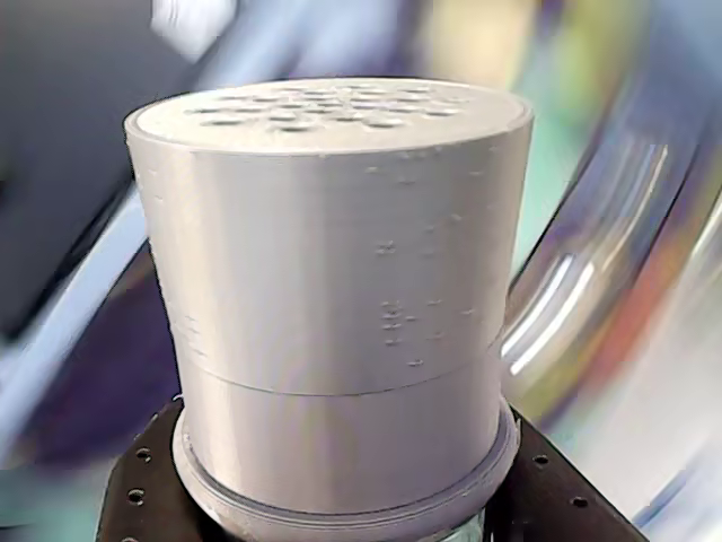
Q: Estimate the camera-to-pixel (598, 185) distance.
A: approximately 32.0 centimeters
